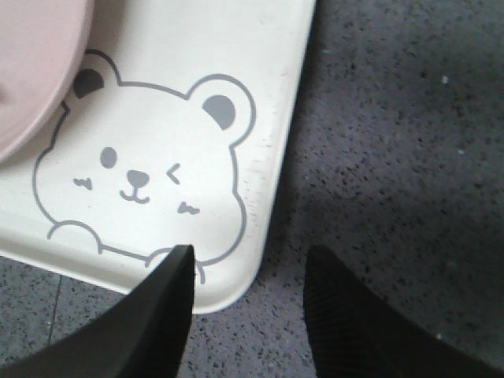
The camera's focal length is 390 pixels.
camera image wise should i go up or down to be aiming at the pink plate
up
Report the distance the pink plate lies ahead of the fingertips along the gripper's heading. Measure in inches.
4.2 inches
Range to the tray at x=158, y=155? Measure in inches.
7.5 inches
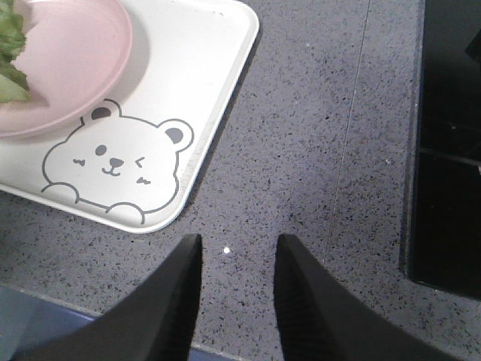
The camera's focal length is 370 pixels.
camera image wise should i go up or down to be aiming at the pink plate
up
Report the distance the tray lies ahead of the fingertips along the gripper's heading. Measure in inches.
7.0 inches
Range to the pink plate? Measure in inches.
14.0 inches
